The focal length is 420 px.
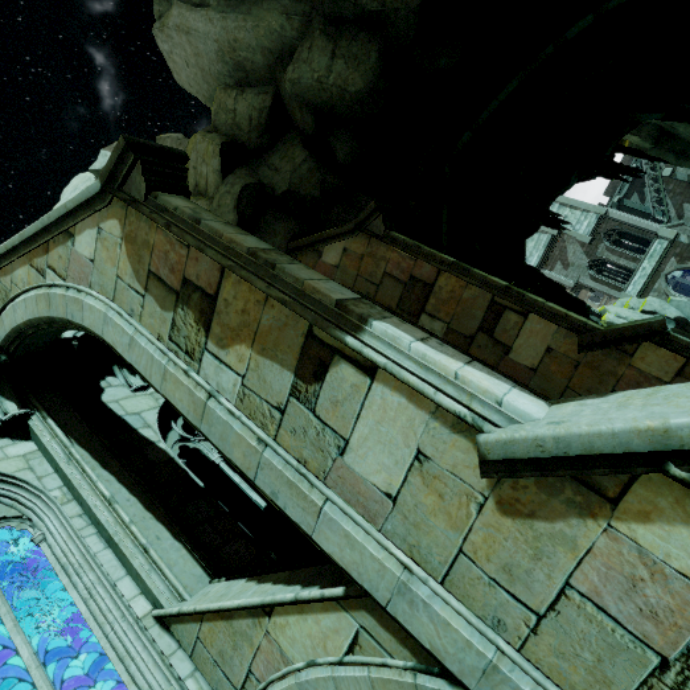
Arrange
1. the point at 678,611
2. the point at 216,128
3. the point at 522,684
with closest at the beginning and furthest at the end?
the point at 678,611 → the point at 522,684 → the point at 216,128

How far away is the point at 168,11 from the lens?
12366 mm

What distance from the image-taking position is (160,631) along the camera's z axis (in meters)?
6.34

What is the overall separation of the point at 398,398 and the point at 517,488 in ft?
3.62

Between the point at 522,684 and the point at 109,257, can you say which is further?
the point at 109,257

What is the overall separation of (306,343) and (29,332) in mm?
6623

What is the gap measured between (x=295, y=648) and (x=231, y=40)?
42.6 ft

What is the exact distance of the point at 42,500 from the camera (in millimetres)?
7604

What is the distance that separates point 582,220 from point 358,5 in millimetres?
42589

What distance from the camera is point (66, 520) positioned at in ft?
24.0

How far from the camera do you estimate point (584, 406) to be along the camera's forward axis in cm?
304

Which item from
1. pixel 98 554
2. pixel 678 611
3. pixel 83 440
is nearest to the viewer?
pixel 678 611

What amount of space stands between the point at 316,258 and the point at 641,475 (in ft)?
31.3

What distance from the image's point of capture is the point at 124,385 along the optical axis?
10.3 m

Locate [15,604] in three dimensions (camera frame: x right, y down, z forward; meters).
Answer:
(-7.84, 6.17, 10.91)

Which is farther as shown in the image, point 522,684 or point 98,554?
point 98,554

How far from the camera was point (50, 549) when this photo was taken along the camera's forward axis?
724cm

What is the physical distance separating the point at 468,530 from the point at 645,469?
137cm

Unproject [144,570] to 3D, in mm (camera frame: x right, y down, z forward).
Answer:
(-2986, 3369, 6724)

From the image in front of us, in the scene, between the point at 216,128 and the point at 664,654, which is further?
the point at 216,128

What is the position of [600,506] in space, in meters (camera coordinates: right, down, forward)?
(1.68, 1.06, 2.74)

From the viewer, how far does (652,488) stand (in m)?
2.55

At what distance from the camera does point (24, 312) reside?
764cm
